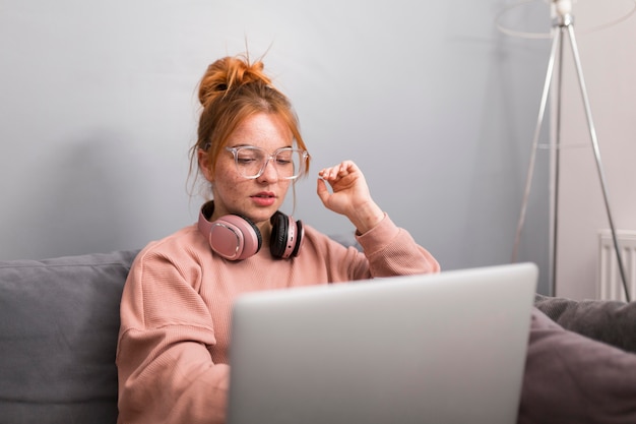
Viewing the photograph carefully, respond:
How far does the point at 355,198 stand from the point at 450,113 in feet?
3.61

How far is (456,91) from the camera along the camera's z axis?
2562 mm

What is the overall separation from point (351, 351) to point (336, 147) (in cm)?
156

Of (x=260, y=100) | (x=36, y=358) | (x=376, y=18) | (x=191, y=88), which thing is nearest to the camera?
(x=36, y=358)

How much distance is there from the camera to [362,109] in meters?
2.31

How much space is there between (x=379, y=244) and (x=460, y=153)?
117 centimetres

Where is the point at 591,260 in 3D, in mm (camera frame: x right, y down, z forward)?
(1203, 214, 2740)

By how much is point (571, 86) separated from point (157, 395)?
92.7 inches

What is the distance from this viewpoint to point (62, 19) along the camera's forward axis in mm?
1699

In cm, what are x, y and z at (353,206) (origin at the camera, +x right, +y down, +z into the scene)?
(9, -1, 162)

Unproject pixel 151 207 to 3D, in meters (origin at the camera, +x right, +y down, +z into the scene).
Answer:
(-0.50, -0.01, 1.87)

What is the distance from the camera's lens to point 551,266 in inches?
102

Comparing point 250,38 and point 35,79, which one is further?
point 250,38

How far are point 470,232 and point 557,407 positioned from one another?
178 cm

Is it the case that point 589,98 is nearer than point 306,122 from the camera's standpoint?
No

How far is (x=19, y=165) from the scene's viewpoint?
5.47ft

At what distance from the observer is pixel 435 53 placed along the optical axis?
8.18 ft

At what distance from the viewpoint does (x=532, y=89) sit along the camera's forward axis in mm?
2795

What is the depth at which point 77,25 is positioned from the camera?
5.65 feet

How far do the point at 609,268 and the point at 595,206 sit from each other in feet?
0.99

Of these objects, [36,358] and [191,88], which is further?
[191,88]

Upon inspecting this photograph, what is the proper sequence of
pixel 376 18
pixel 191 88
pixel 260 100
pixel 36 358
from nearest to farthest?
1. pixel 36 358
2. pixel 260 100
3. pixel 191 88
4. pixel 376 18

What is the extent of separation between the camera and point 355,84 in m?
2.29
